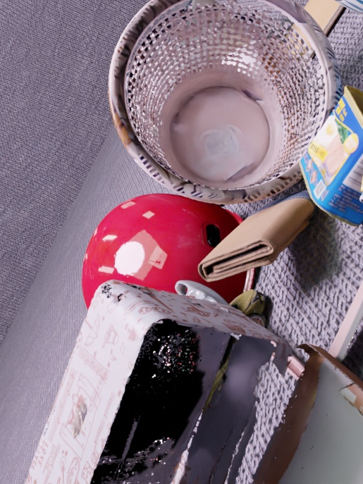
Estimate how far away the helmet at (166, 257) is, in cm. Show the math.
Edge pixels: (81, 280), (251, 275)
True size ~ 20.0 cm
Size in pixels = sqrt((251 - 81)**2 + (280 - 275)**2) = 170 px
Focal length ~ 650 px
Distance from the camera = focal length * true size / size in pixels = 650 * 20.0 / 170 = 76.5 cm
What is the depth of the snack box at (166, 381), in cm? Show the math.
Edge pixels: (155, 323), (172, 453)
True size ~ 12.5 cm
Size in pixels = sqrt((172 - 155)**2 + (453 - 323)**2) = 131 px
Distance from the camera = focal length * true size / size in pixels = 650 * 12.5 / 131 = 62.0 cm
